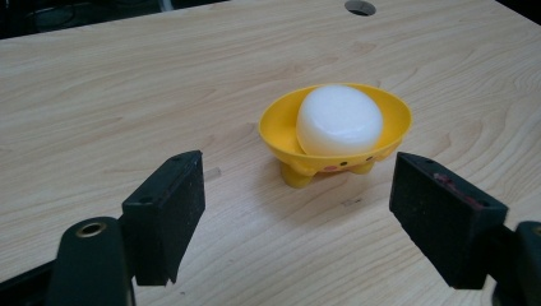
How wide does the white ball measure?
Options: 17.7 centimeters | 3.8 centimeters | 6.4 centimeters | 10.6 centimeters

6.4 centimeters

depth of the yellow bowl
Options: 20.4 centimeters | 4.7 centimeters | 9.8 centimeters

20.4 centimeters

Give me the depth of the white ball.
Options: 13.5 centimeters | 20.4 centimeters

20.4 centimeters

